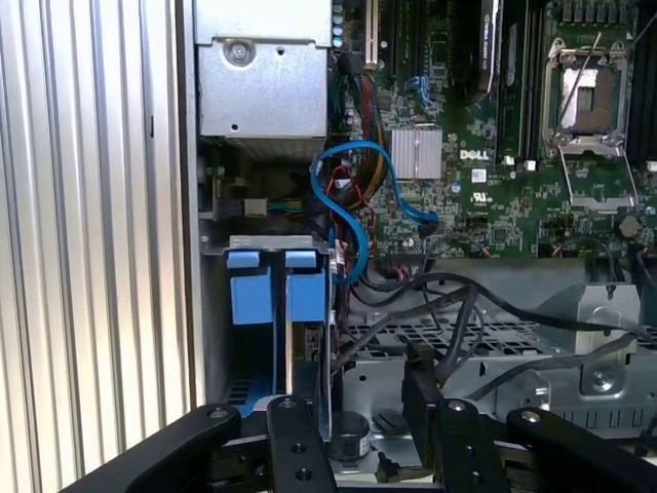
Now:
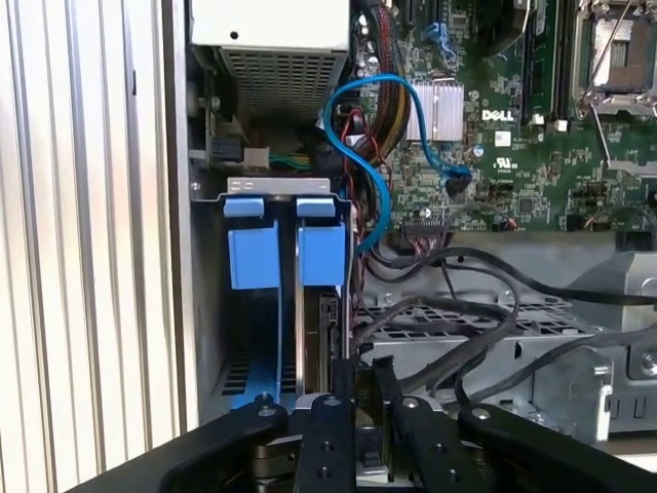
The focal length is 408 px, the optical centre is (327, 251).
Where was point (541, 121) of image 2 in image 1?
[512, 162]
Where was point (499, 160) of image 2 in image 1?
[475, 195]
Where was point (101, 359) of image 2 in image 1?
[122, 369]
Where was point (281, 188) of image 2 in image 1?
[273, 243]
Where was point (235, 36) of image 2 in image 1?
[235, 128]
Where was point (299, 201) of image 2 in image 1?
[287, 254]
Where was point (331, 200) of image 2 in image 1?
[313, 253]
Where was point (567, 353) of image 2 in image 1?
[520, 374]
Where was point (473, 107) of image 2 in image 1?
[452, 148]
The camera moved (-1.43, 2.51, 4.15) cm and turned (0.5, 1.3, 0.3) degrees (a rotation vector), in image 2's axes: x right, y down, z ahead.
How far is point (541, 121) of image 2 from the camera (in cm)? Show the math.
Match in image 1: (512, 162)
Lens distortion: small
With the camera's turn undone = (512, 162) rotated by (-0.5, -1.3, -0.3) degrees = (500, 166)
Disparity in y = 166 − 121 = 45 px
Pixels from centre = 166 − 251 = -85 px
Depth = (focal length × move down − pixels from centre × move ahead) / disparity = (408 × 2.51 − (-85) × 4.15) / 45 = (1024.08 − (-352.75)) / 45 = 1376.83 / 45 = 30.6 cm
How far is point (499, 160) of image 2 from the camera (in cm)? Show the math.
Match in image 1: (475, 195)
Lens distortion: small
With the camera's turn undone = (475, 195) rotated by (-0.5, -1.3, -0.3) degrees = (464, 198)
Disparity in y = 198 − 160 = 38 px
Pixels from centre = 198 − 251 = -53 px
Depth = (focal length × move down − pixels from centre × move ahead) / disparity = (408 × 2.51 − (-53) × 4.15) / 38 = (1024.08 − (-219.95)) / 38 = 1244.03 / 38 = 32.7 cm
